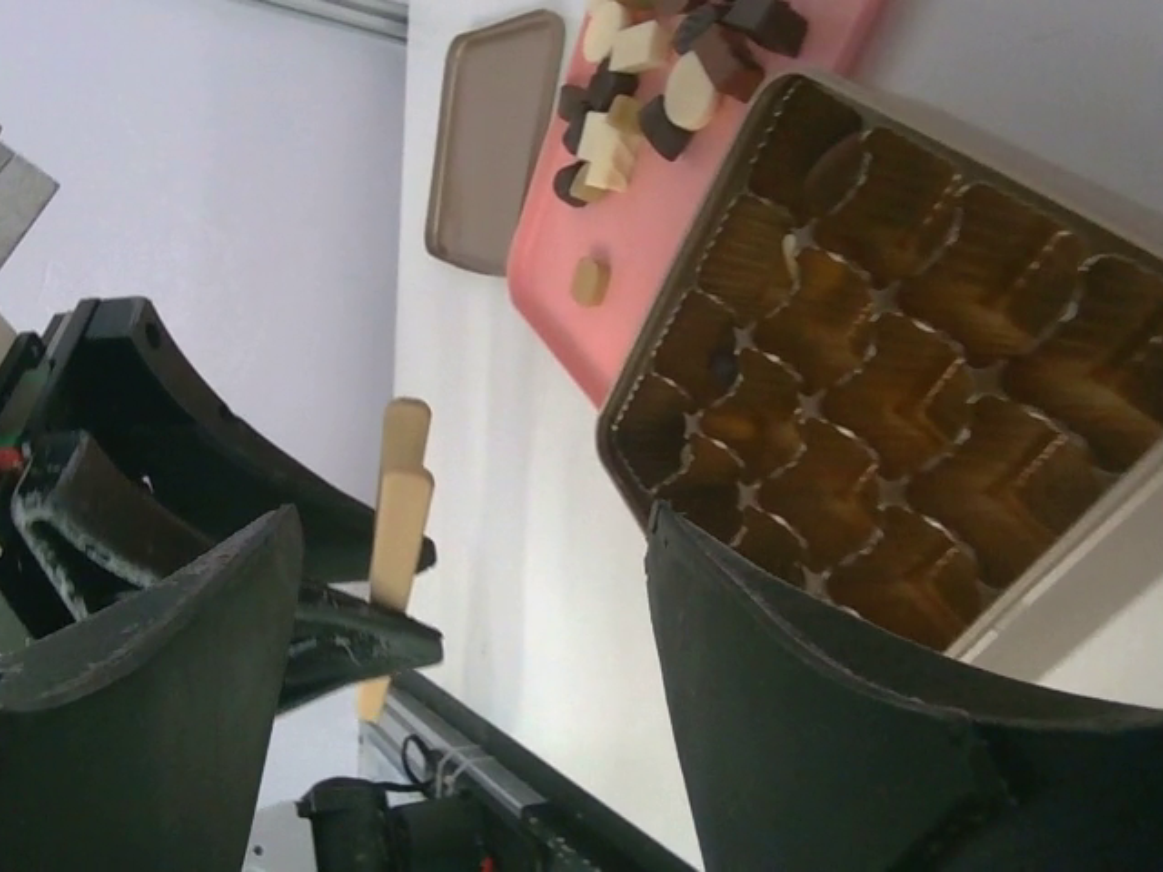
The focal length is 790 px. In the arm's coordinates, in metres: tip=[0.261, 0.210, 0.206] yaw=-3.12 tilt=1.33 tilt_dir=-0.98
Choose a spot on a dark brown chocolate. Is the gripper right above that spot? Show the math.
Dark brown chocolate: pixel (669, 137)
Going straight down, the gripper lands at: (988, 513)
Offset right in the image ~ -0.171 m
Offset up in the image ~ 0.183 m
Image right, in the arm's axes = (cos(yaw), sin(yaw)) = (cos(-3.12), sin(-3.12)) = (-1.000, -0.022)
Image up, in the arm's axes = (-sin(yaw), cos(yaw)) = (0.022, -1.000)
Move = offset right * image right + offset up * image up = -0.171 * (-1.000, -0.022) + 0.183 * (0.022, -1.000) = (0.175, -0.179) m
New position = tip + move = (0.261, 0.210) + (0.175, -0.179) = (0.436, 0.031) m
Distance to move = sqrt(0.175**2 + (-0.179)**2) = 0.250 m
Lined up (within 0.02 m)? 0.250 >= 0.02, so no
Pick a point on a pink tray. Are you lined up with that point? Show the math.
Pink tray: pixel (626, 227)
Going straight down, the gripper lands at: (988, 513)
Offset right in the image ~ -0.232 m
Offset up in the image ~ 0.156 m
Image right, in the arm's axes = (cos(yaw), sin(yaw)) = (cos(-3.12), sin(-3.12)) = (-1.000, -0.022)
Image up, in the arm's axes = (-sin(yaw), cos(yaw)) = (0.022, -1.000)
Move = offset right * image right + offset up * image up = -0.232 * (-1.000, -0.022) + 0.156 * (0.022, -1.000) = (0.235, -0.151) m
New position = tip + move = (0.261, 0.210) + (0.235, -0.151) = (0.496, 0.059) m
Distance to move = sqrt(0.235**2 + (-0.151)**2) = 0.279 m
Lined up (within 0.02 m)? 0.279 >= 0.02, so no
